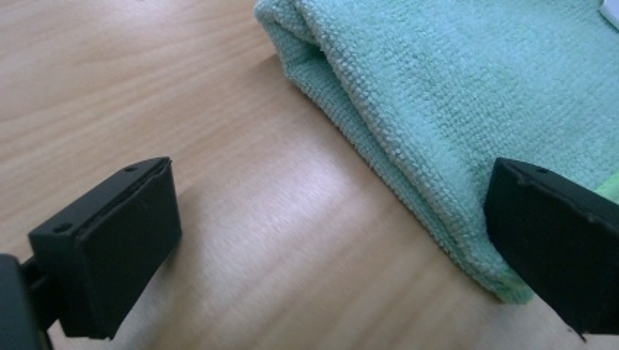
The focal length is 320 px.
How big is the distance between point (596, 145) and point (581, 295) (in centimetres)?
6.3

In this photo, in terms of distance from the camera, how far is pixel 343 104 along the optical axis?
100mm

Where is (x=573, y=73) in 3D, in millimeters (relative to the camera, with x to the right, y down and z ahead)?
(91, -35, 108)

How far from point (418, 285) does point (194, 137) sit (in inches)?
3.37

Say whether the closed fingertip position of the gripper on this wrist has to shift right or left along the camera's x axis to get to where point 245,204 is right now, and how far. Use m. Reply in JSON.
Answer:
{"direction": "left", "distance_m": 0.030}

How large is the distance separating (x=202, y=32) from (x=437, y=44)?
3.54 inches

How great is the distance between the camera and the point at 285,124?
11.2 cm

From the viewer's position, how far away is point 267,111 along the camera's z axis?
0.114 m

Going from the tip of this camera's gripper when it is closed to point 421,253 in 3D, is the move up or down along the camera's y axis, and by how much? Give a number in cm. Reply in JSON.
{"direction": "down", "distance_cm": 2.2}

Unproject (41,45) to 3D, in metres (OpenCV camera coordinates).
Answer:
(-0.103, -0.050, 0.121)

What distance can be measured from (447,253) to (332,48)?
0.229 ft

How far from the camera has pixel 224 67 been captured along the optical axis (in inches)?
4.77

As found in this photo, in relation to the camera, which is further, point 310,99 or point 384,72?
point 310,99

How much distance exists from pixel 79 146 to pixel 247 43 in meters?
0.071

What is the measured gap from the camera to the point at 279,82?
0.392 feet

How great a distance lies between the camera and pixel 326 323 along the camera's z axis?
8.7 centimetres

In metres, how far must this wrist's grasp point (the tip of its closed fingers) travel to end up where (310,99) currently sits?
0.031

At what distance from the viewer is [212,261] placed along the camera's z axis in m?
0.092

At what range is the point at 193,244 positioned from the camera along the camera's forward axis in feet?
0.308

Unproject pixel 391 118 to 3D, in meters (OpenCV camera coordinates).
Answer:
(0.023, -0.016, 0.088)

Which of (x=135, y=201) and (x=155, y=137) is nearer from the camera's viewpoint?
(x=135, y=201)

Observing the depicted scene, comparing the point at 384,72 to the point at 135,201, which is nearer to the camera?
the point at 135,201

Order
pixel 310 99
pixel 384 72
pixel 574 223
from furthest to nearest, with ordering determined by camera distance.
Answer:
pixel 310 99
pixel 384 72
pixel 574 223

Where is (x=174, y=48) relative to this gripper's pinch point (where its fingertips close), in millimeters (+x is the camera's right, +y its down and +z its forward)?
(-63, -52, 12)

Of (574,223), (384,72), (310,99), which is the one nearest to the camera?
(574,223)

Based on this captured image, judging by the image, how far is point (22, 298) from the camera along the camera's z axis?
0.049 metres

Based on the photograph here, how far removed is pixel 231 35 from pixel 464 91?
0.091 meters
